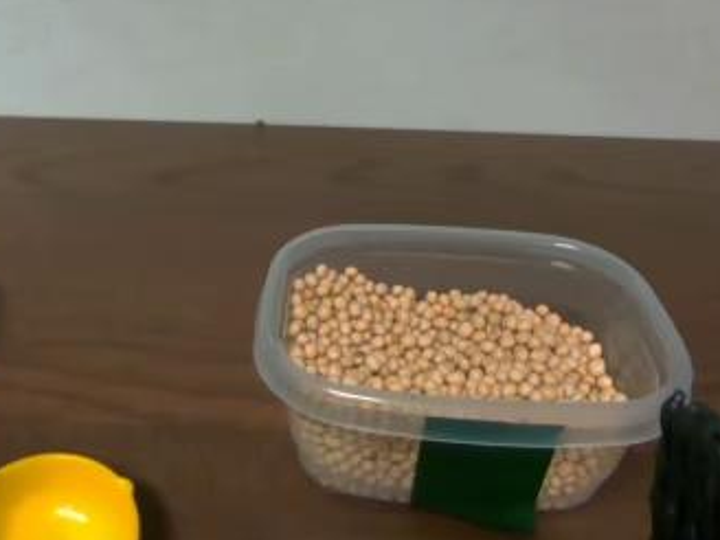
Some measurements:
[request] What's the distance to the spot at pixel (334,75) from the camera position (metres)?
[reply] 0.576
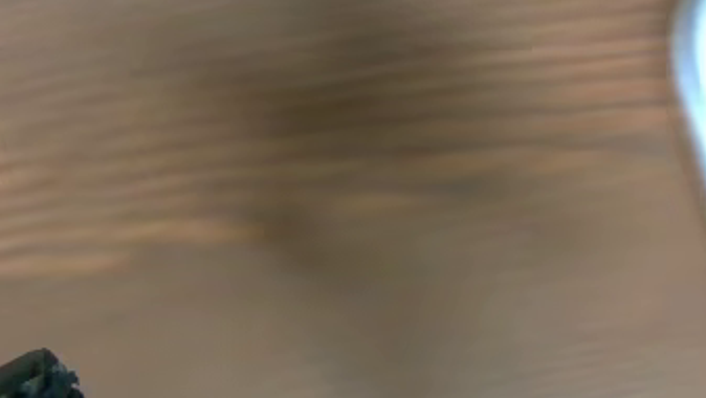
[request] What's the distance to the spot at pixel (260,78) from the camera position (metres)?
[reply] 0.325
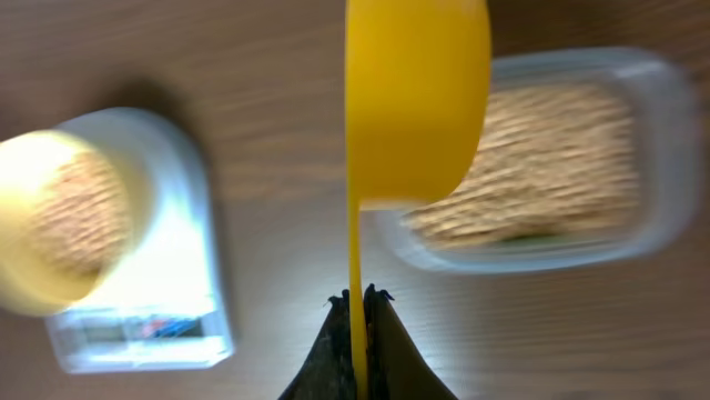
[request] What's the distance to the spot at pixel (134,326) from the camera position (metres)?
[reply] 0.318
